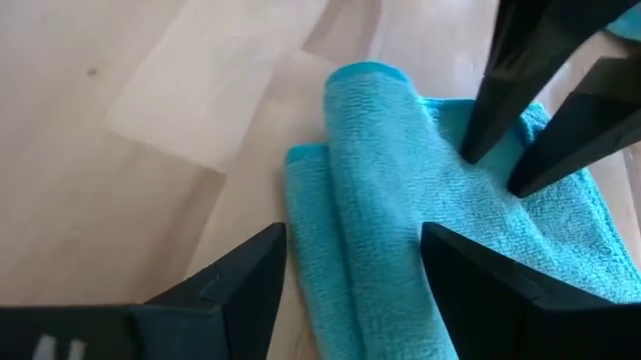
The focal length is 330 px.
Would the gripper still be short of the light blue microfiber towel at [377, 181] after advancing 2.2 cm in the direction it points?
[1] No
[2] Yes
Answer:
[1]
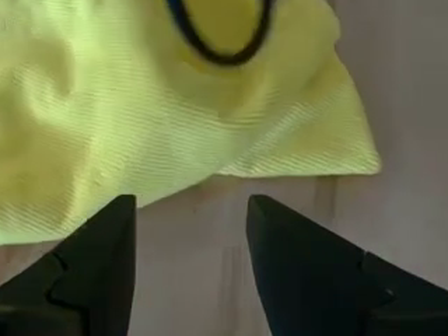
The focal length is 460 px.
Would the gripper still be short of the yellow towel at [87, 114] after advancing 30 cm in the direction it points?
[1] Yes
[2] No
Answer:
[2]
